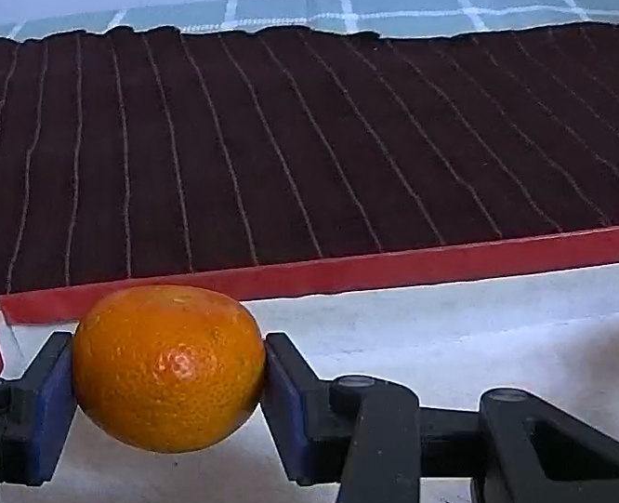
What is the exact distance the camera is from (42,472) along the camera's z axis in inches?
3.90

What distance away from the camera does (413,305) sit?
217 mm

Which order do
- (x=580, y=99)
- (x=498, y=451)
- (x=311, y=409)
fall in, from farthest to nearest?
(x=580, y=99), (x=311, y=409), (x=498, y=451)

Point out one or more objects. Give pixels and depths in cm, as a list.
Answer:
- dark maroon striped cloth (175, 140): 34.4 cm
- white floor (500, 364): 21.7 cm
- orange mandarin (169, 364): 12.4 cm

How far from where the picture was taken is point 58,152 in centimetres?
34.0

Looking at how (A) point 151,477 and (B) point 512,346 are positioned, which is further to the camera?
(B) point 512,346

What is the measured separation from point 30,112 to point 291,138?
0.533 feet

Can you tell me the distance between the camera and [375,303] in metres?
0.215

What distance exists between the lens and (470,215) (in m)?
0.286

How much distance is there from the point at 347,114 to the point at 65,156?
0.484 feet

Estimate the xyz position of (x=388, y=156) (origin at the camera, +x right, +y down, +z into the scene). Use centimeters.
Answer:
(3.7, -4.4, 32.3)

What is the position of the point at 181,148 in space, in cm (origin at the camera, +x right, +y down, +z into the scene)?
(-6.3, -5.1, 33.8)

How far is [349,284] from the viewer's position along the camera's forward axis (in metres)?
0.212

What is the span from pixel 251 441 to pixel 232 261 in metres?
0.086

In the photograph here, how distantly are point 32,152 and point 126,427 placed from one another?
257 millimetres

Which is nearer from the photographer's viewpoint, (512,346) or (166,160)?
(512,346)

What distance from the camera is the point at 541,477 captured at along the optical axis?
80mm

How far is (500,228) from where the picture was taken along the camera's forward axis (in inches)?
10.98
